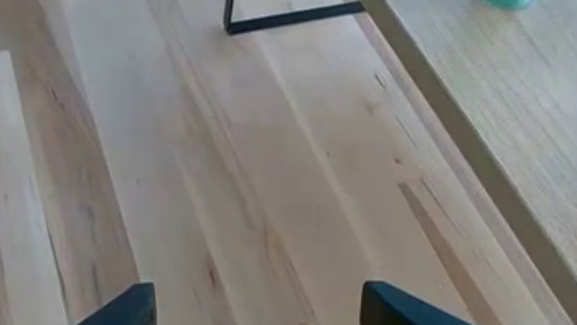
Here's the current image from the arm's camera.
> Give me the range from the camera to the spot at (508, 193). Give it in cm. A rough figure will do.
approx. 19 centimeters
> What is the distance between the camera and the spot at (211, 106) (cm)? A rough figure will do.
approx. 38 centimeters
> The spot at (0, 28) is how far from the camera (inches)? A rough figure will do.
approx. 15 inches
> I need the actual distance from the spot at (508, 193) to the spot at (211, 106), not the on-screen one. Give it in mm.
approx. 230 millimeters
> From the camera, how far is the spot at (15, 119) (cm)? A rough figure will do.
approx. 34 centimeters
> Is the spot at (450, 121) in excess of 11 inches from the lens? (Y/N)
N
